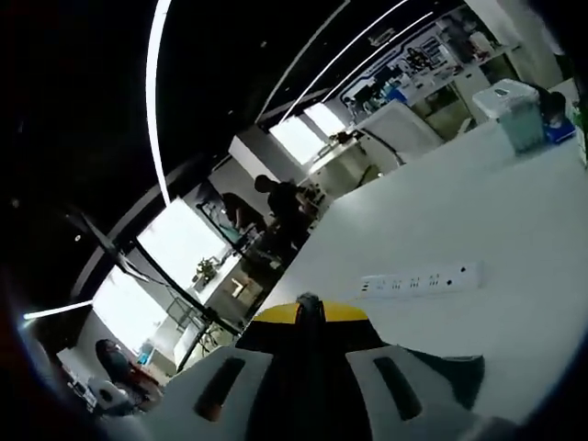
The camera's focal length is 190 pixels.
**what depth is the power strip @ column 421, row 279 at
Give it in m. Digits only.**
0.31

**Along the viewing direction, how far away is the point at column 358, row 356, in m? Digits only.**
0.06

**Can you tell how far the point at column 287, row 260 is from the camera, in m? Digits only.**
2.41

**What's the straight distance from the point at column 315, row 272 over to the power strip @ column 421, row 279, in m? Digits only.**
0.39

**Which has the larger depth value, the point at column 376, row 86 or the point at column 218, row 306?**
point at column 376, row 86

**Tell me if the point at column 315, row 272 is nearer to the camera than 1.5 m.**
yes

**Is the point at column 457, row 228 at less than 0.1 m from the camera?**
no

